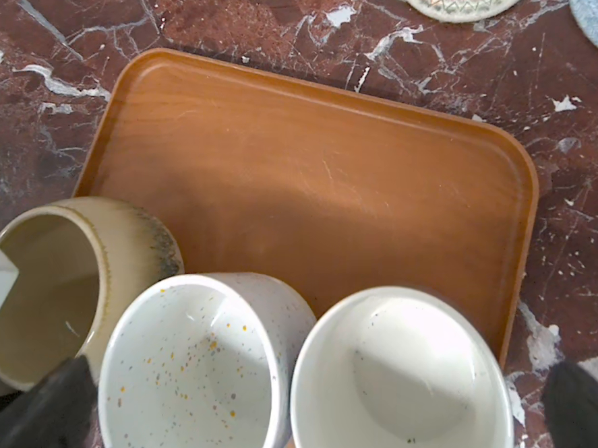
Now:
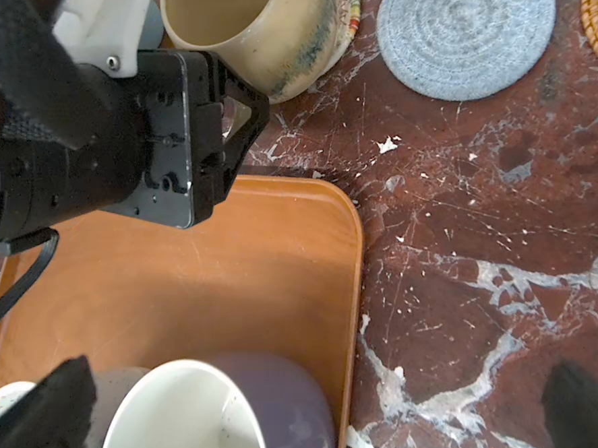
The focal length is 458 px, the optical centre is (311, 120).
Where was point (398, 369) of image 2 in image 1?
[552, 327]
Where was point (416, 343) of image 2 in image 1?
[577, 306]
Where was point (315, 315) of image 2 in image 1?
[467, 259]
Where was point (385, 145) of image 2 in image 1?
[562, 103]
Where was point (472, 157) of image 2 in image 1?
out of view
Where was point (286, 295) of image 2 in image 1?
[434, 233]
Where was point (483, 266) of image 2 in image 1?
out of view
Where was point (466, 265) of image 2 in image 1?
out of view
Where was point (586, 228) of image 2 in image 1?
out of view
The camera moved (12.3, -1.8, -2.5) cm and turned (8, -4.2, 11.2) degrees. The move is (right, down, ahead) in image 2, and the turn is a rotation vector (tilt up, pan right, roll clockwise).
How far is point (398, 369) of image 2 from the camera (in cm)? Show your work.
Same point in image 1: (552, 327)
Lens distortion: small, but non-square pixels can throw off triangulation
Estimated depth: about 24.8 cm
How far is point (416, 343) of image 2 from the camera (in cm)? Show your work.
Same point in image 1: (577, 306)
Lens distortion: small, but non-square pixels can throw off triangulation
Estimated depth: about 24.8 cm
